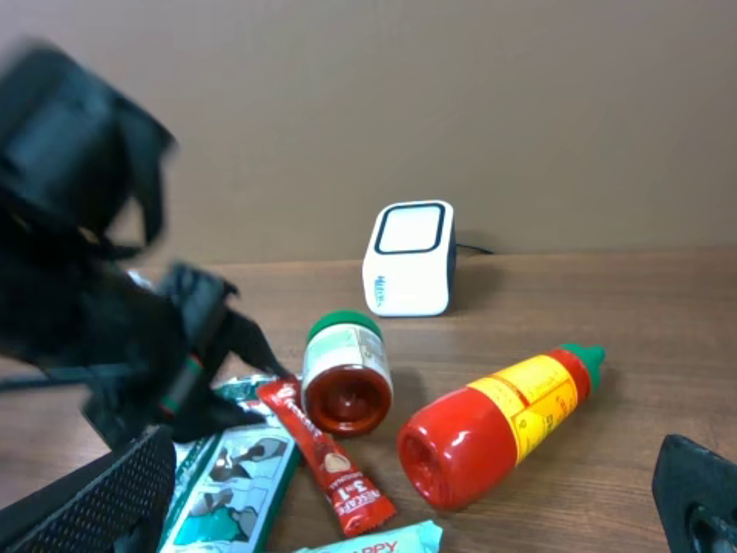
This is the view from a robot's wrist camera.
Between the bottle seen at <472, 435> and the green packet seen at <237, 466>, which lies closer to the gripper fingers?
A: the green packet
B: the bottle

B

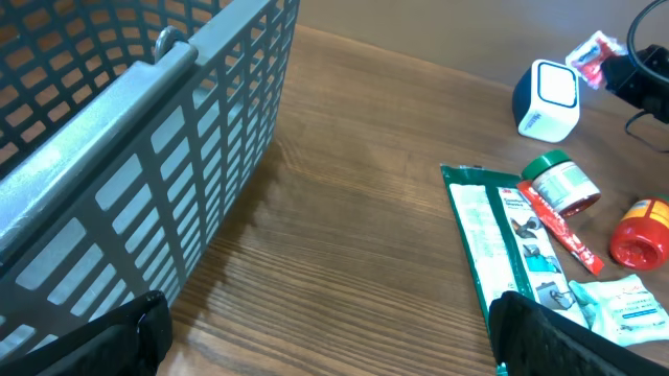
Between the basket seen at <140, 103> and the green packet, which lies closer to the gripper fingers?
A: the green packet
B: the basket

B

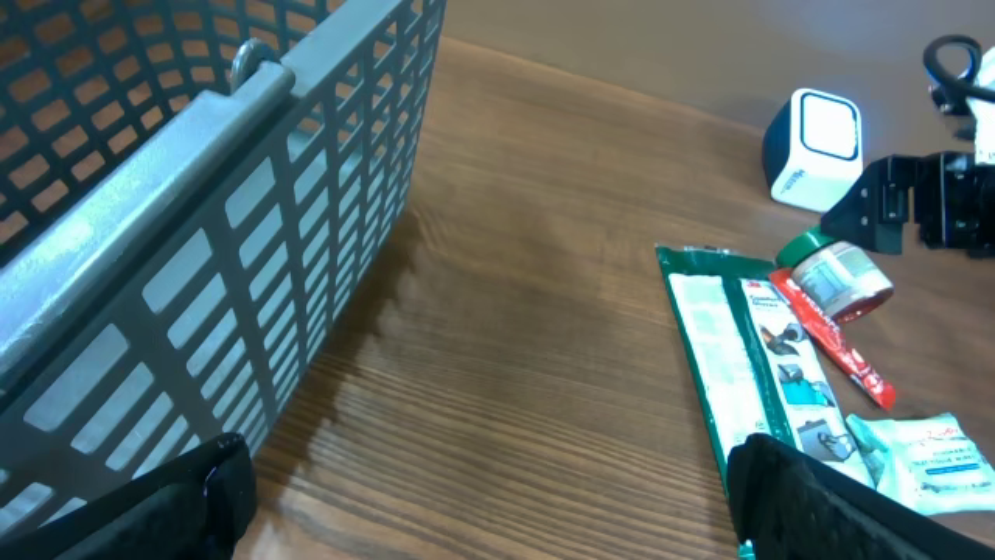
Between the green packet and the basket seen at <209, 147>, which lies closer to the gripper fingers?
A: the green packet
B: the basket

B

